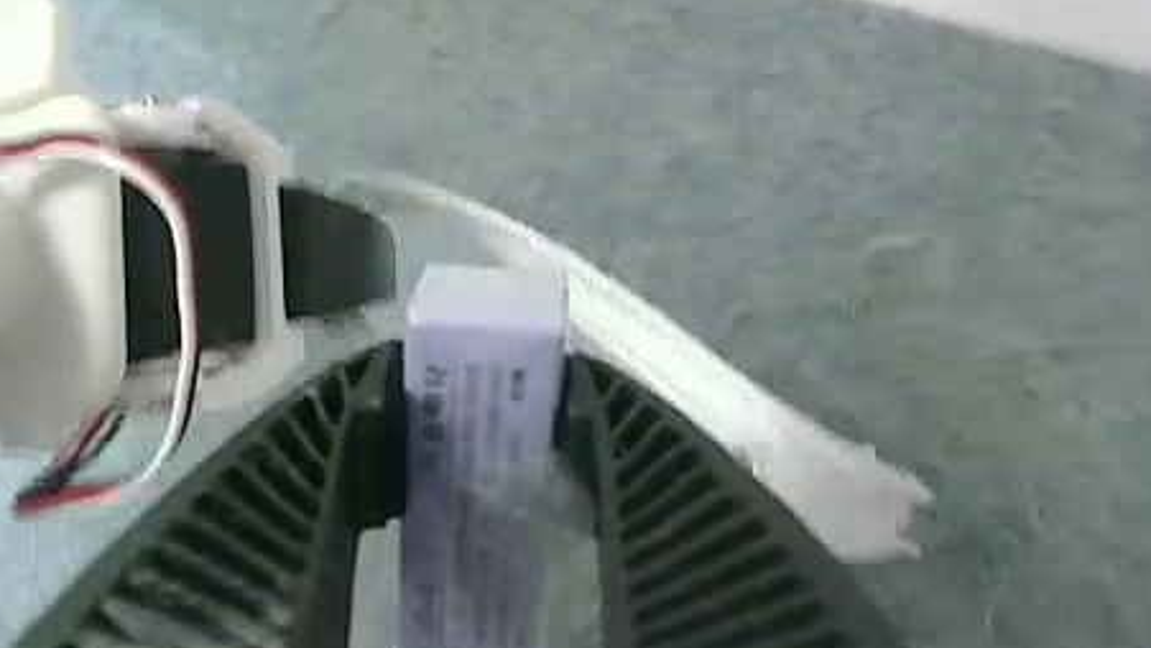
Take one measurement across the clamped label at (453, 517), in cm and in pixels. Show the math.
Real size: about 1.5 cm
Endpoints: (404, 515), (539, 522)
Apparent size = sqrt((539 - 404)^2 + (522 - 515)^2) = 135 px
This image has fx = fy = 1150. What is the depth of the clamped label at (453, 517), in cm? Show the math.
Depth = focal length * real size / apparent size = 1150 * 1.5 / 135 = 12.8 cm
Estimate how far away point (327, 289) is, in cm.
22.5
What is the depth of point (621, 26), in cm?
60.8
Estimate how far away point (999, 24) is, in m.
0.558
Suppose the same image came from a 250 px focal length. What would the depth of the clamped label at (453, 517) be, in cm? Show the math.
Depth = focal length * real size / apparent size = 250 * 1.5 / 135 = 2.8 cm
